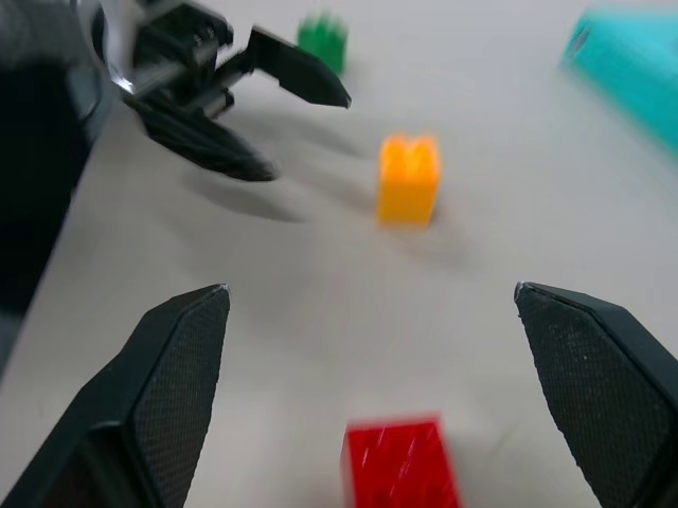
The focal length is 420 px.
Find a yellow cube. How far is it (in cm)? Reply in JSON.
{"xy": [409, 178], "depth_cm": 21.4}
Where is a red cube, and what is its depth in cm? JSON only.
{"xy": [400, 466], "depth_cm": 11.6}
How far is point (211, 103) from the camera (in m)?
0.24
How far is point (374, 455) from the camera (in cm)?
11.8
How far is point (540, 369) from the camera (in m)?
0.09
